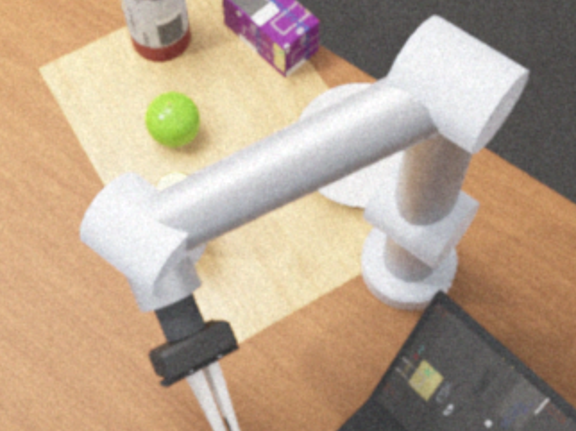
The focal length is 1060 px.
Find the distance between the box located at x=271, y=22 and the camera.
(A) 0.9 m (B) 1.4 m
B
What's the depth of pixel x=435, y=210 in this frame?
(A) 0.5 m (B) 0.7 m (C) 1.1 m (D) 1.8 m
C
How do pixel x=474, y=190 and pixel x=269, y=167 compare, which is closer to the camera?
(A) pixel x=474, y=190 (B) pixel x=269, y=167
B
Is pixel x=421, y=362 in excess of 2 m from the lens?
(A) No (B) Yes
A
